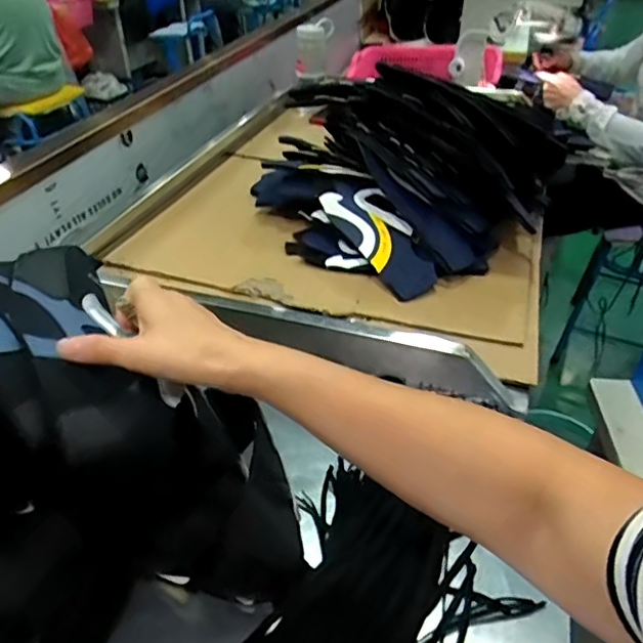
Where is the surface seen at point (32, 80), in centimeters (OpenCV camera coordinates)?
(-119.4, -99.5, 236.7)

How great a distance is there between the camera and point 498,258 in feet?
2.847

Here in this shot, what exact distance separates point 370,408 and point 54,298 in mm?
258

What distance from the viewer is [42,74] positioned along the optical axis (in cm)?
245.5

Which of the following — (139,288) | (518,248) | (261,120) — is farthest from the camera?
(261,120)

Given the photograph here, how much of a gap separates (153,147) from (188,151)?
12.9cm

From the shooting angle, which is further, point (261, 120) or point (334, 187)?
point (261, 120)

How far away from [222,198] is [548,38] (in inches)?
46.25

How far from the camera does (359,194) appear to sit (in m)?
0.904

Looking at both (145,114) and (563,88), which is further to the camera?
(563,88)

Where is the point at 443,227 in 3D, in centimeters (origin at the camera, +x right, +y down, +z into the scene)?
(17.9, -13.7, 83.9)

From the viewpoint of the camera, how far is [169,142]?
110.0cm

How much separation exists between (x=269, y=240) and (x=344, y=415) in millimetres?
610

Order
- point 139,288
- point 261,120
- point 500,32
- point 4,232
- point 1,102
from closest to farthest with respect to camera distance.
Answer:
point 139,288
point 4,232
point 261,120
point 500,32
point 1,102

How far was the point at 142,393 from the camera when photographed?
41.6 centimetres

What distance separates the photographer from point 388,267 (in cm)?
82.9

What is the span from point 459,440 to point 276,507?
0.703 ft

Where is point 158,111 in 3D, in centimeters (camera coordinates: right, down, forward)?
(-29.9, -38.5, 104.9)

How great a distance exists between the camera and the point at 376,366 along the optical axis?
68.2 centimetres

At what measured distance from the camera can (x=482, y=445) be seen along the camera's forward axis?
35.1 cm

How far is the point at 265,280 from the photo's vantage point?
33.32 inches

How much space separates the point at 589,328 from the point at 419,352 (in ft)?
4.585

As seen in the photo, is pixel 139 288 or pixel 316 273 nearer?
pixel 139 288
